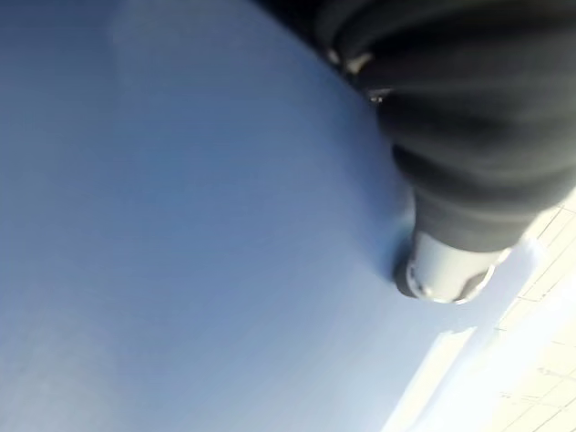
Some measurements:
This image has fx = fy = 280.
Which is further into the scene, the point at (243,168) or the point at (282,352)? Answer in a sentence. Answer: Seen from the camera, of the point at (243,168) and the point at (282,352) the further one is the point at (282,352).
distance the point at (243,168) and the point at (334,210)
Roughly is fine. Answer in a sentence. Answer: In the real scene, the point at (243,168) and the point at (334,210) are separated by 3 cm, point to point.
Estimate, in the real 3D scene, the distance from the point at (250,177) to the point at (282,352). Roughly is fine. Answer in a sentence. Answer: The straight-line distance between the point at (250,177) and the point at (282,352) is 6 cm.
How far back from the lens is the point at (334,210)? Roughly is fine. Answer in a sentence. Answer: The point at (334,210) sits 9 cm from the camera.
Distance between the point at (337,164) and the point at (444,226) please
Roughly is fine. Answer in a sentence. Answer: From the point at (337,164) to the point at (444,226) it is 3 cm.
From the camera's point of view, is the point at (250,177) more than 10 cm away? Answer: no
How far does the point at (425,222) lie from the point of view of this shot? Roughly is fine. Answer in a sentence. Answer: The point at (425,222) is at a depth of 8 cm.
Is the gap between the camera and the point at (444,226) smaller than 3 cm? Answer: no
